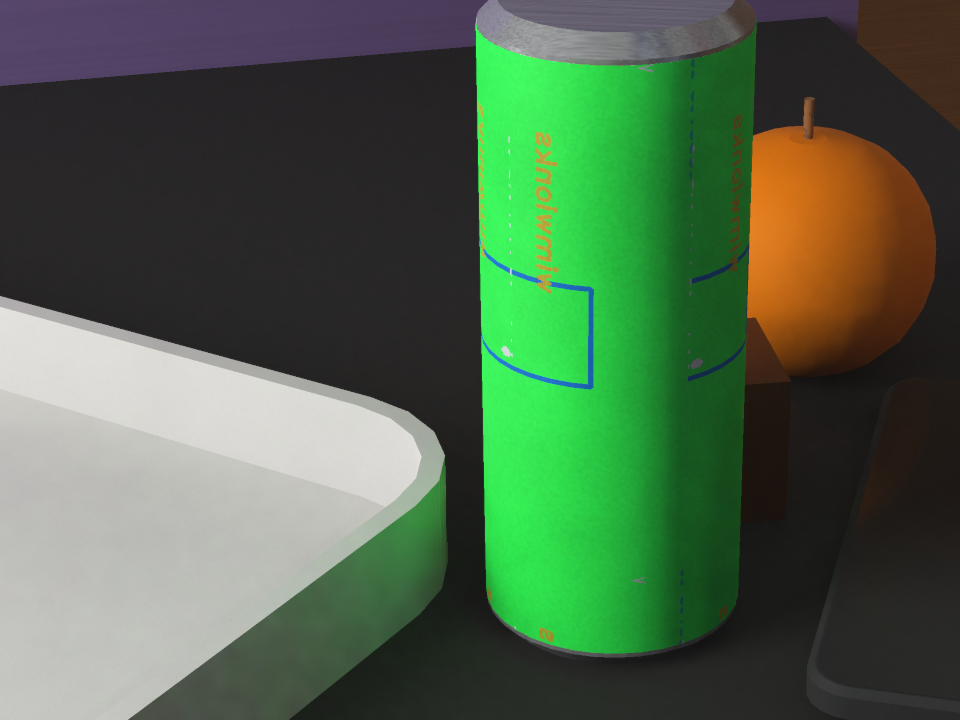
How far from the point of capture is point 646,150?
1.465ft

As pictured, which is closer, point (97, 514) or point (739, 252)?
point (739, 252)

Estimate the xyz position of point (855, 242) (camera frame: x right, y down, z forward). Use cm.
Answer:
(8.9, -2.8, 58.2)

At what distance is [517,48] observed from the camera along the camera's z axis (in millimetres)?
446

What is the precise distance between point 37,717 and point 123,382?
12.6cm

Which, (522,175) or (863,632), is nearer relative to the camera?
(522,175)

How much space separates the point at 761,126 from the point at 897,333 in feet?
0.652

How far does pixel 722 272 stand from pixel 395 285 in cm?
22.0

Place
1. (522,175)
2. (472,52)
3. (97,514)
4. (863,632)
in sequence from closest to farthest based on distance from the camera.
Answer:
(522,175), (863,632), (97,514), (472,52)

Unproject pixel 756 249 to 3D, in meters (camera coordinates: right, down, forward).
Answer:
(0.066, -0.026, 0.584)

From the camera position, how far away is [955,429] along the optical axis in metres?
0.572

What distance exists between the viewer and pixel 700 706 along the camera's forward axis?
48.4 cm

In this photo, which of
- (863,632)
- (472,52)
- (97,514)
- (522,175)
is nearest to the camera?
(522,175)

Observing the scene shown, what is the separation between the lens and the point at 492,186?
1.527 ft

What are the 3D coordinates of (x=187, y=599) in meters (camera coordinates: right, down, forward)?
(-0.062, 0.051, 0.518)

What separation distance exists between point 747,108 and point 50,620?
0.181m

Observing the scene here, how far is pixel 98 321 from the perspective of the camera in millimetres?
656

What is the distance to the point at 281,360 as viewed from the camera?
63.2cm

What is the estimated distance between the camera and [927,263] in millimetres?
597

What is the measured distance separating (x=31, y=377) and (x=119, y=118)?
0.215 m

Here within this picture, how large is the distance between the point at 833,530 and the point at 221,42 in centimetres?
37.3

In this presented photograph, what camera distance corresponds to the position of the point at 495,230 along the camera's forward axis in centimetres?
46.8
